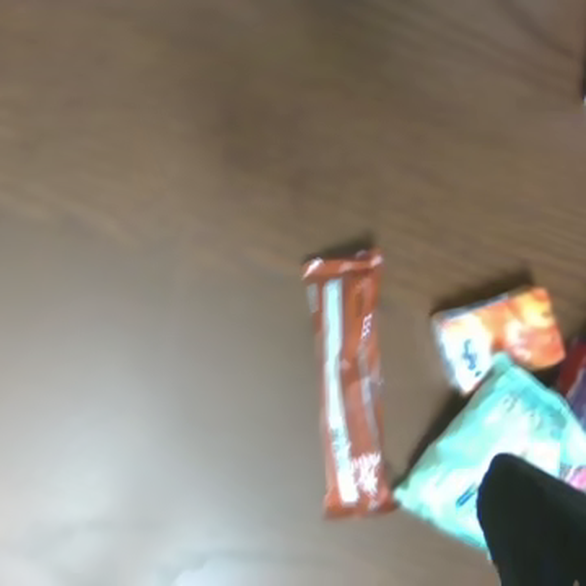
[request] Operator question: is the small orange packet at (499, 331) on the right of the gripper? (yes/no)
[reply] yes
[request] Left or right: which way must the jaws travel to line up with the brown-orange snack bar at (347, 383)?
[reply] right
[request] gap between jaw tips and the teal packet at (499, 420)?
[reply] 29.7 cm
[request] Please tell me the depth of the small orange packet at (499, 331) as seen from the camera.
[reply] 34.6 cm
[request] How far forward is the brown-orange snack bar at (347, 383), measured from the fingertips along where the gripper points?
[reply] 22.2 cm
